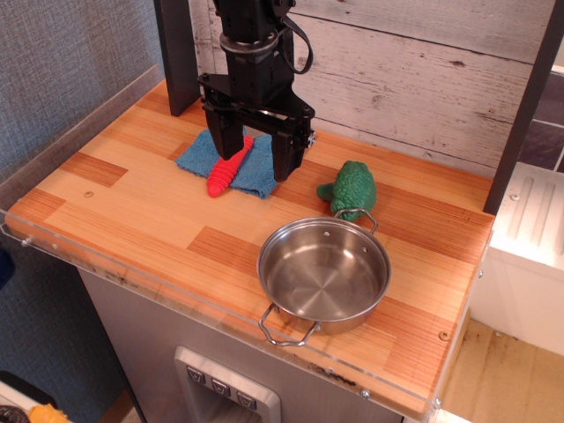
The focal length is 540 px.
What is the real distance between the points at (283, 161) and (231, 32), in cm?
10.0
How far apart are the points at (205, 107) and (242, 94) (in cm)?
4.2
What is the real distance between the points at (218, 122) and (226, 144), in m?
0.03
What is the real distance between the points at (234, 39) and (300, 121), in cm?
7.3
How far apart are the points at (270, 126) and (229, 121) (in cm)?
4.6
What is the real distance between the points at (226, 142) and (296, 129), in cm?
7.5
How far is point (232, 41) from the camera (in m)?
0.36
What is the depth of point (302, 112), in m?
0.37
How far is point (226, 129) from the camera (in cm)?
42.9
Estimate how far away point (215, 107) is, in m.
0.41
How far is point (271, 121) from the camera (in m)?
0.40
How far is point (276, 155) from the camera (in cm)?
39.9
